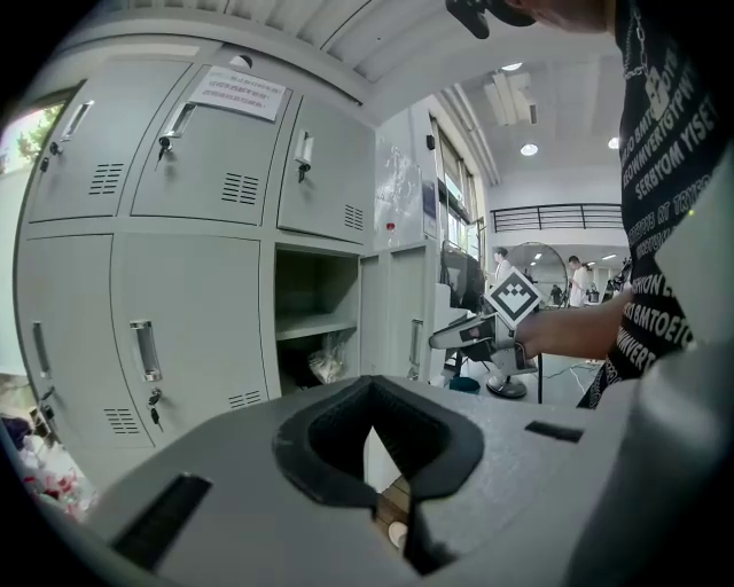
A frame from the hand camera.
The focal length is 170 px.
camera proximity the point at <220, 185> vs the point at <359, 219>	The point at <220, 185>.
foreground pick, the point at <267, 290> vs the point at <454, 256>	The point at <267, 290>.
the point at <267, 290> to the point at <493, 244> straight line	5863 millimetres.
farther target (the point at <395, 219>, the point at <470, 196>)	The point at <470, 196>.
the point at <493, 244> depth	4432 millimetres.
straight-line distance the point at <395, 219> to the point at <470, 196>	4943 millimetres.
